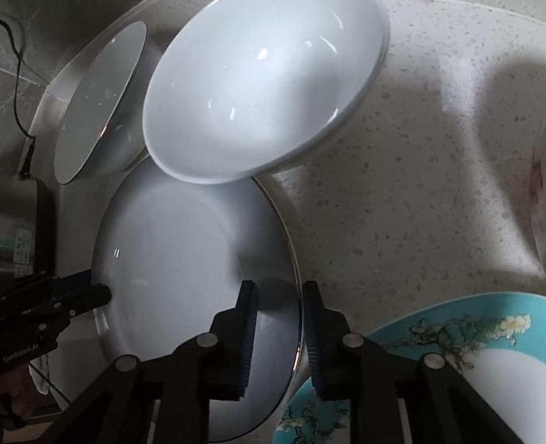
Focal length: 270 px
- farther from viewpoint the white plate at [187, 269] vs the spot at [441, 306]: The white plate at [187, 269]
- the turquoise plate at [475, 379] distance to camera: 81 mm
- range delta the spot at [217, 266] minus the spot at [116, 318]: -47 mm
